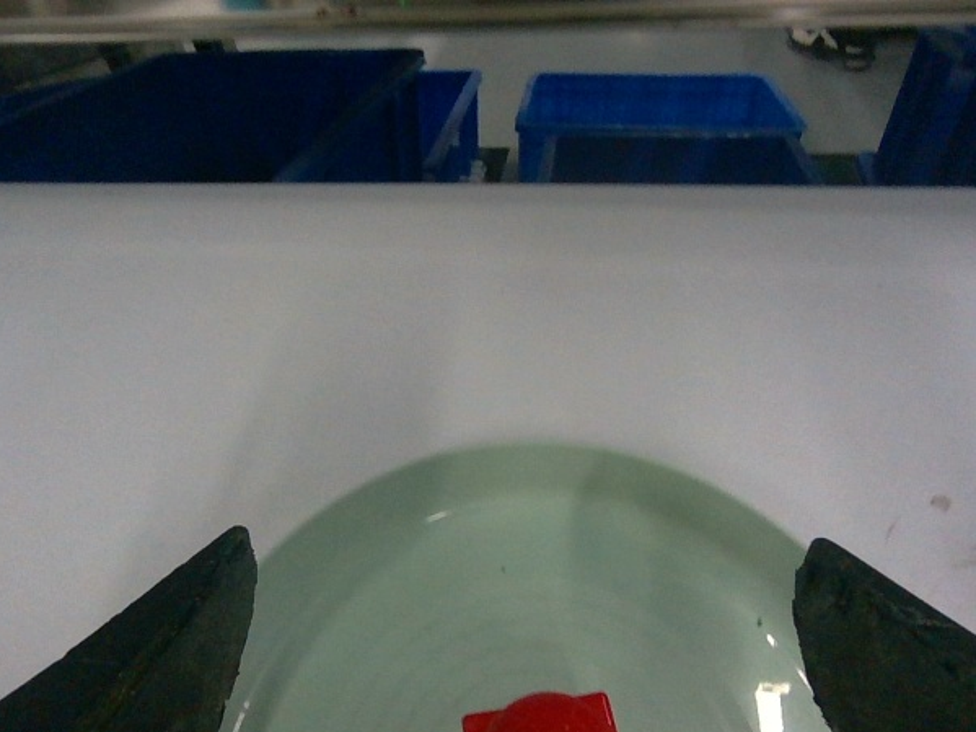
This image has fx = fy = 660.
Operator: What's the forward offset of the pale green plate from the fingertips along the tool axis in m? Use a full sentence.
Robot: Only counting the approach direction, the pale green plate is forward of the fingertip plane by 0.070 m.
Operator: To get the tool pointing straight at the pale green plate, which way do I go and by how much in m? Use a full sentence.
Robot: For the TCP to aim directly at the pale green plate, the required in-plane correction is 0.004 m left and 0.074 m down.
